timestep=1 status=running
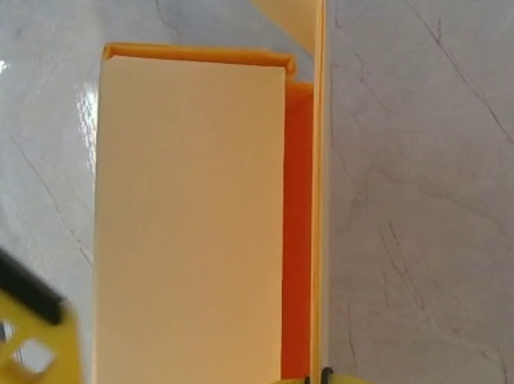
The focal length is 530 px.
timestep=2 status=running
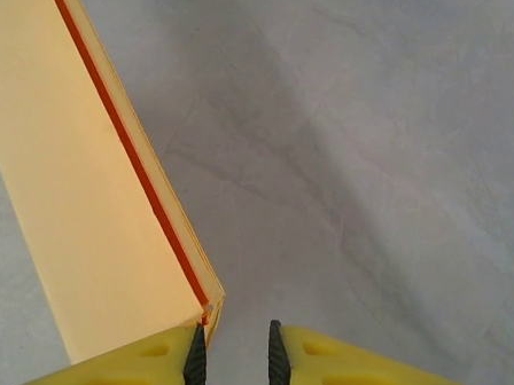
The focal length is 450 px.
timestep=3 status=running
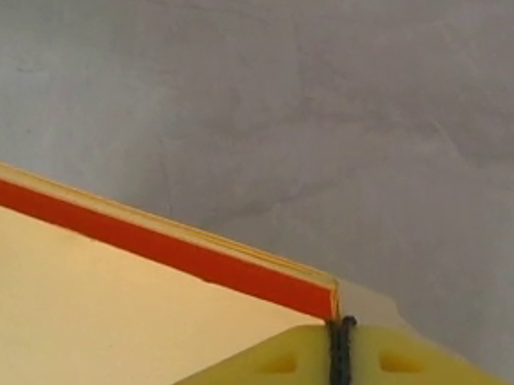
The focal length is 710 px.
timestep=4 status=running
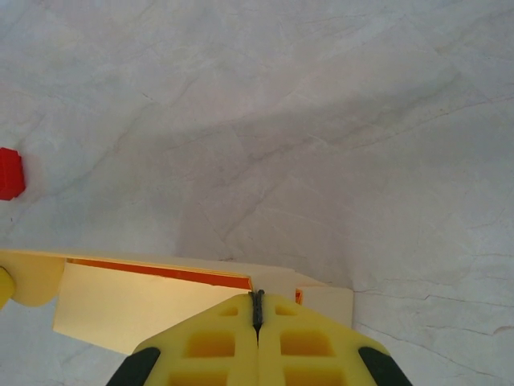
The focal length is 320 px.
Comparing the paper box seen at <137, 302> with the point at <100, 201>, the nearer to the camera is the paper box seen at <137, 302>.
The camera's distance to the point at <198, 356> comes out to 7.1 cm.
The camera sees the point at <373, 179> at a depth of 21.1 cm.
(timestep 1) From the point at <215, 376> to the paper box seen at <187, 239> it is 3.1 cm.
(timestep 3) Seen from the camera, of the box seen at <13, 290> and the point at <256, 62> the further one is the point at <256, 62>.
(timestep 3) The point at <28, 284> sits 15.9 cm from the camera.
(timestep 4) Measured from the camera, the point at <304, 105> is 24.4 cm away.
